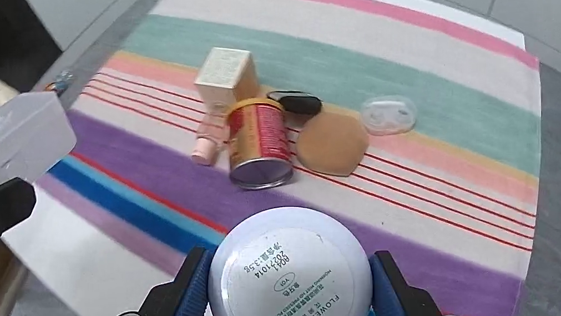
- Which half of the photo should I crop off to keep the part of the striped multicoloured cloth at [444, 195], left or right?
A) left B) right
- A) left
- Which half of a mirrored copy of this photo contains the part of the striped multicoloured cloth at [444, 195], right or left?
A) right B) left
- B) left
